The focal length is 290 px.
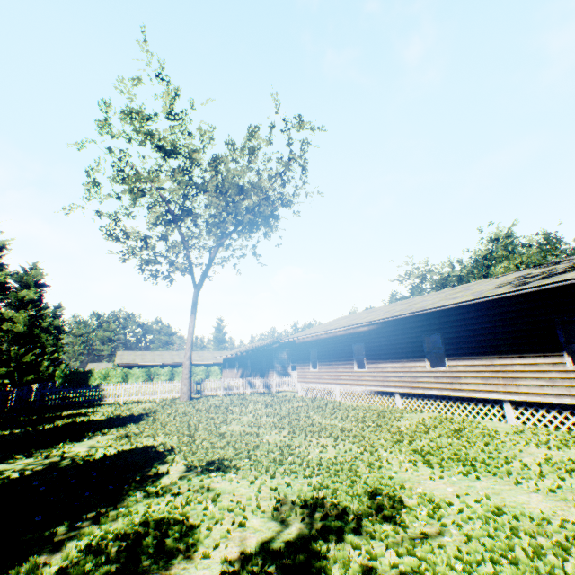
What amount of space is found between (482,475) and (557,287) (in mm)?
6949

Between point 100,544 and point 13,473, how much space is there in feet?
14.7

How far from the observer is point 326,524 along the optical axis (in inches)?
165

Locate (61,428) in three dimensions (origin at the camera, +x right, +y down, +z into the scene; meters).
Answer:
(-9.01, 5.61, 11.46)

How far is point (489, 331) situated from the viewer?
11.1 m

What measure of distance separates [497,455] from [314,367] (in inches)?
699

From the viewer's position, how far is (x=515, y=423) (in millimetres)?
10141

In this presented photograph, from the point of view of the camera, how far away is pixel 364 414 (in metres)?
12.7

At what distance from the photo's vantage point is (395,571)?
10.5ft

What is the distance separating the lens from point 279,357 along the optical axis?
105 ft

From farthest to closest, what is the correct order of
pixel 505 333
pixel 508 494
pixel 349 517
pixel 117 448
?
pixel 505 333 → pixel 117 448 → pixel 508 494 → pixel 349 517

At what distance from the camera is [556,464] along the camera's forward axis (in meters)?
6.09

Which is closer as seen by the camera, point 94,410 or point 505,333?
point 505,333

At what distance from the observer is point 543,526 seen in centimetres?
394

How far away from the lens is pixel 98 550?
359 cm

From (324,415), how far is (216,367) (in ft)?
136

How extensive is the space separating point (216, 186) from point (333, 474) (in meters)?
18.3

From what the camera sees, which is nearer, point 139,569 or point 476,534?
point 139,569

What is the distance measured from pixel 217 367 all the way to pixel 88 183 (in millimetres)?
37085

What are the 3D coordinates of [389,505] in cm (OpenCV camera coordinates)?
(164, 351, 463)

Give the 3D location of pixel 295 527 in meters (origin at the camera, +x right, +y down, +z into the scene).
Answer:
(0.11, 3.43, 4.11)

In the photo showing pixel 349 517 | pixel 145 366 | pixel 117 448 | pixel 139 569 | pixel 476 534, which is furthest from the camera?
pixel 145 366

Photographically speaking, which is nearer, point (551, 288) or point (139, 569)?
point (139, 569)
